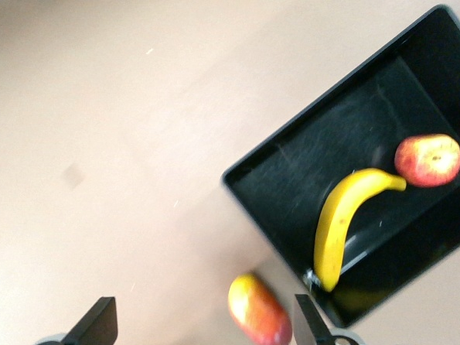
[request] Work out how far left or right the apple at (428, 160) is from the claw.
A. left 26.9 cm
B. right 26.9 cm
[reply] B.
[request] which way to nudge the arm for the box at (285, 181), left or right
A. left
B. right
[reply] B.
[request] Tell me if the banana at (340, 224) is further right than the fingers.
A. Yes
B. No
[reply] A.
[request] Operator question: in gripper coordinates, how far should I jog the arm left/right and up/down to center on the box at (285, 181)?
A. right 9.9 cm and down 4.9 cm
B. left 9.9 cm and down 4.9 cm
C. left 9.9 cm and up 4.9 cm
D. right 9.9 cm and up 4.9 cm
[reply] D.
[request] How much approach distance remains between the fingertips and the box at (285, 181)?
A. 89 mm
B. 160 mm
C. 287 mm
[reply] C.
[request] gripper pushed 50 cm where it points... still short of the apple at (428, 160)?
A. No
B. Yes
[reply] A.
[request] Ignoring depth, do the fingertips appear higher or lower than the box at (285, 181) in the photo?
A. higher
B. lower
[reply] B.
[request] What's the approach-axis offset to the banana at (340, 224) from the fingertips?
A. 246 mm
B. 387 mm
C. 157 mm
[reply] A.
